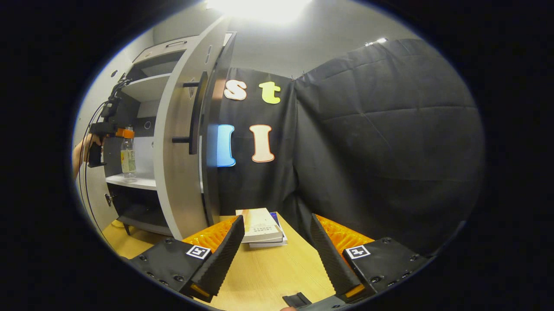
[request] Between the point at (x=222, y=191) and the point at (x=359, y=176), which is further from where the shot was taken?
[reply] point at (x=222, y=191)
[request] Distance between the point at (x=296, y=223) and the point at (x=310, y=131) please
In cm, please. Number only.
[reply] 82.6
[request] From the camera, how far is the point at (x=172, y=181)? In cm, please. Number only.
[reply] 14.9
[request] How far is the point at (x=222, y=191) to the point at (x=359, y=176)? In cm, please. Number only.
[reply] 81.5
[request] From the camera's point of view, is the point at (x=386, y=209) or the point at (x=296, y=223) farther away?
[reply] point at (x=296, y=223)
